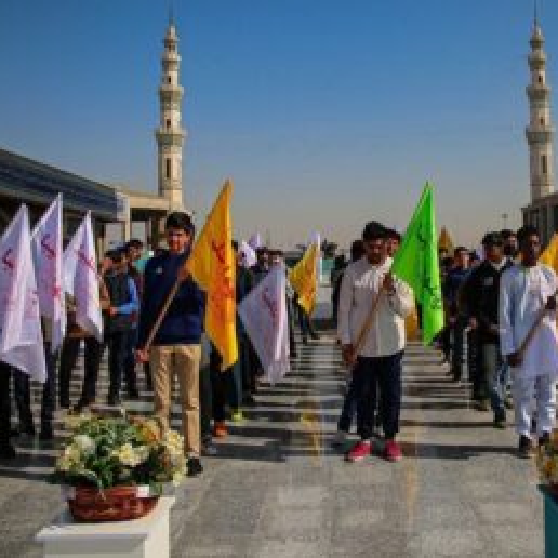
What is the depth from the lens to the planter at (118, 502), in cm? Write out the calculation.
Opposite edges: (67, 505), (157, 503)
Physical size parallel to the image plane ≈ 35.7 cm
Apparent size = √((157 - 67)² + (505 - 503)²) = 90 px
Focal length ≈ 700 px
Depth = focal length · physical size / apparent size = 700 · 35.7 / 90 = 277.7 cm
